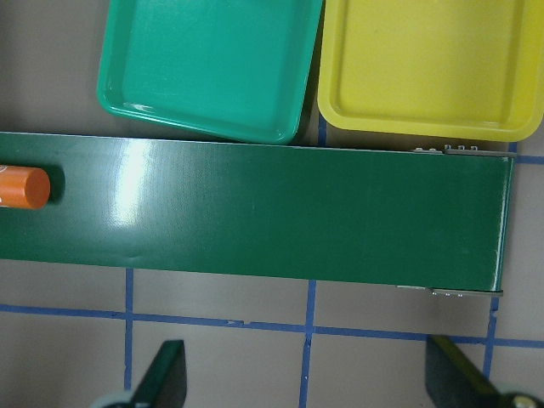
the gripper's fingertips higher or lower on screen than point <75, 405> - Higher.
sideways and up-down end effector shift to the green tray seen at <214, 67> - 8.8 cm left / 19.1 cm up.
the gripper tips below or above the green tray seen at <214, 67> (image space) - Below.
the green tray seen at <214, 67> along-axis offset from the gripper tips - 36.1 cm.
